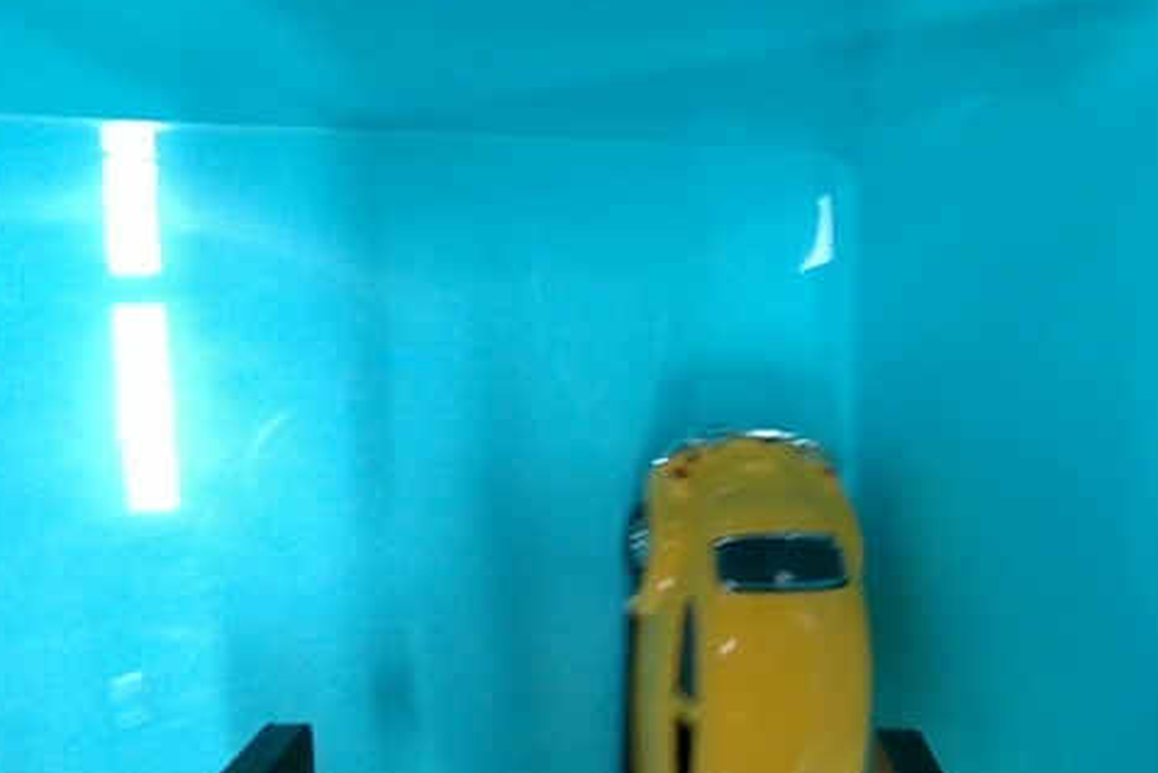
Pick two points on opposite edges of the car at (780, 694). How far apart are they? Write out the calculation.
Physical size: about 5.0 cm
Opposite edges: (627, 685), (870, 700)
Apparent size = sqrt((870 - 627)^2 + (700 - 685)^2) = 243 px
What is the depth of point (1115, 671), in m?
0.135
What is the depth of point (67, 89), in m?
0.157
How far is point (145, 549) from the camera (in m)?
0.180
